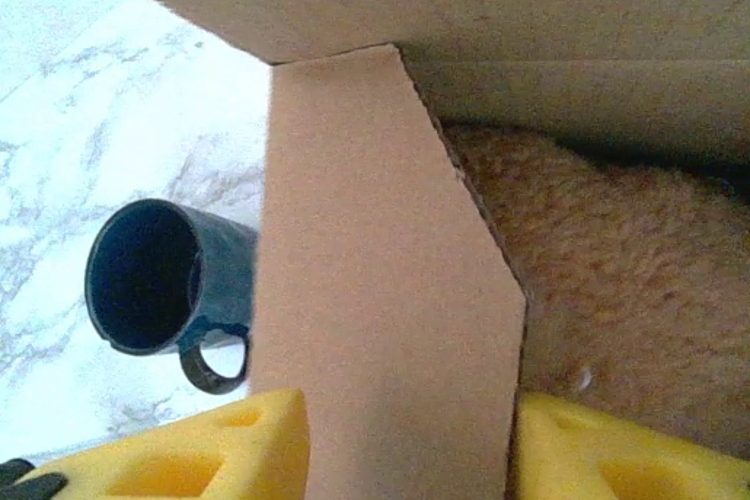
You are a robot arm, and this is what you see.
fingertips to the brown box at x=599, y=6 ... 0.071 m.
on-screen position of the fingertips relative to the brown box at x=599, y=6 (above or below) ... Below.
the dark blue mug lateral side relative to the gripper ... Left.
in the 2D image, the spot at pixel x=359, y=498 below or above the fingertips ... Below.
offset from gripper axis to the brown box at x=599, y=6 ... Right: 0.028 m and up: 0.062 m.
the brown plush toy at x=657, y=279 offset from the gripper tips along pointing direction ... 0.050 m.
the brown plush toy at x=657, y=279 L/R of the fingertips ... Right.
